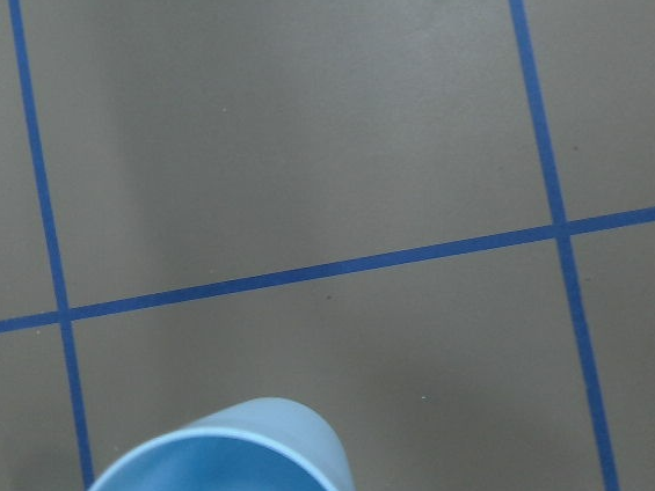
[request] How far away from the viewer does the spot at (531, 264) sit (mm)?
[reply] Close to 397 millimetres.
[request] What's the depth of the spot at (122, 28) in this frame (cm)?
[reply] Around 43.6 centimetres.
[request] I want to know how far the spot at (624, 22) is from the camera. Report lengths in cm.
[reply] 39.6 centimetres, roughly.
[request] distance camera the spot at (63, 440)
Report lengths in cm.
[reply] I'd say 43.0 centimetres.
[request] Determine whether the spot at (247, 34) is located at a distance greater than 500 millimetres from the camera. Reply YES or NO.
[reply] NO.
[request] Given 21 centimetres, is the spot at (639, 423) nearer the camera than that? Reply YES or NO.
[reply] NO.
